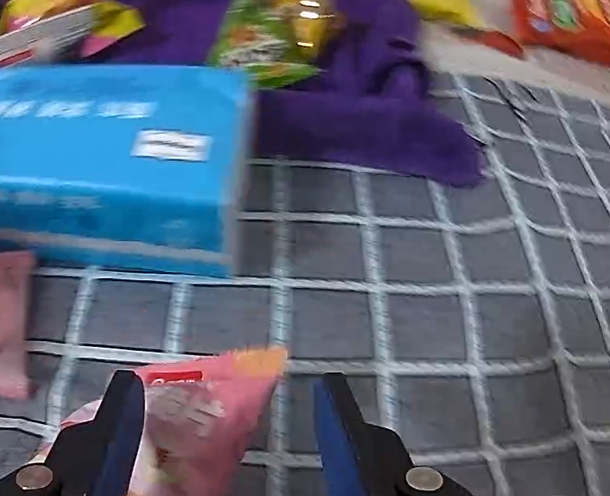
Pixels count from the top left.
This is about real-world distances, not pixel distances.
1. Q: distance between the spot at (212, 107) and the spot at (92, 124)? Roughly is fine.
It's about 0.05 meters.
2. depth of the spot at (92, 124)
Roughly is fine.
0.18 meters, roughly.
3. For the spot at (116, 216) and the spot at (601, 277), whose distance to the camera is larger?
My answer is the spot at (601, 277).
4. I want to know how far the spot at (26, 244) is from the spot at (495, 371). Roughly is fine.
About 0.21 meters.
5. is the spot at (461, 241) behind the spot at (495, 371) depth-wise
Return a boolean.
true
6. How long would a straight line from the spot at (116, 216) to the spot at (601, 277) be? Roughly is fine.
Around 0.24 meters.
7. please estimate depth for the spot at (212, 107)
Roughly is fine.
It's roughly 0.20 meters from the lens.
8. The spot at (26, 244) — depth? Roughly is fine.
Estimated at 0.19 meters.
